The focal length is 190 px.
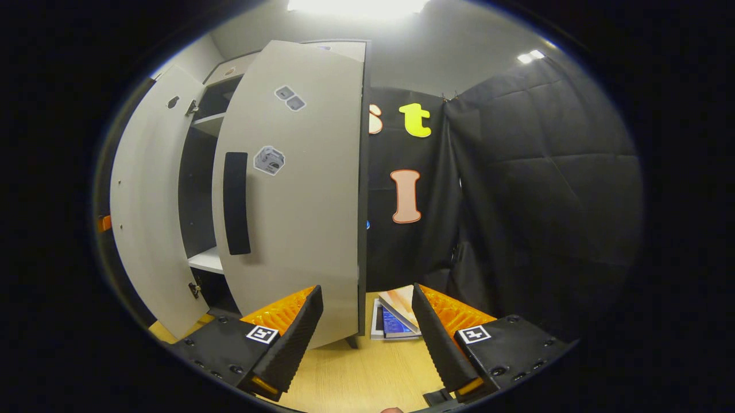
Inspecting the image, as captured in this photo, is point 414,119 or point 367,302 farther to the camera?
point 414,119

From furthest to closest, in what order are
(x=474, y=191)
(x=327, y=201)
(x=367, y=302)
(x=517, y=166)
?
(x=474, y=191) > (x=367, y=302) > (x=517, y=166) > (x=327, y=201)

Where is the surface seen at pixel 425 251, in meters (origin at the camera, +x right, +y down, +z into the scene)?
(0.320, 0.263, 0.986)

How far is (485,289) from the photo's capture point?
2.418ft

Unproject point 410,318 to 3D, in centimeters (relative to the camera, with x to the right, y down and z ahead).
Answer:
(13.6, 40.1, 49.5)

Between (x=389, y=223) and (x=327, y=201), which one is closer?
(x=327, y=201)

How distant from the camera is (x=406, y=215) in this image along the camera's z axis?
965 millimetres

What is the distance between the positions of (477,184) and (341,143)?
0.800 m

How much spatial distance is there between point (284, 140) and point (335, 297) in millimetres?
348

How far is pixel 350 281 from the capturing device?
1.153 feet

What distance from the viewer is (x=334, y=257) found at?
327 mm

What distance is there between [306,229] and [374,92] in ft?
3.742

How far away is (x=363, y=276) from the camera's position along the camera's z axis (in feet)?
1.204

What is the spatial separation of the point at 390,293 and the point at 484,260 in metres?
0.523

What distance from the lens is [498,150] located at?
643 millimetres

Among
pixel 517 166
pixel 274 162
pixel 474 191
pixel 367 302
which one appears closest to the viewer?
pixel 274 162

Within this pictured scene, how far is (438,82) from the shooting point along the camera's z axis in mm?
1020

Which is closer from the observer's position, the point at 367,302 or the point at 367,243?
the point at 367,302

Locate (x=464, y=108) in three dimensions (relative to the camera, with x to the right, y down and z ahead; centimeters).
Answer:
(57.6, -70.3, 83.2)

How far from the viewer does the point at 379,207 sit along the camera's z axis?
940 millimetres

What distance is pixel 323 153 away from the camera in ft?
0.976

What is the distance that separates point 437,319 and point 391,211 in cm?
87.1

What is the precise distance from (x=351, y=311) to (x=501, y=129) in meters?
0.968
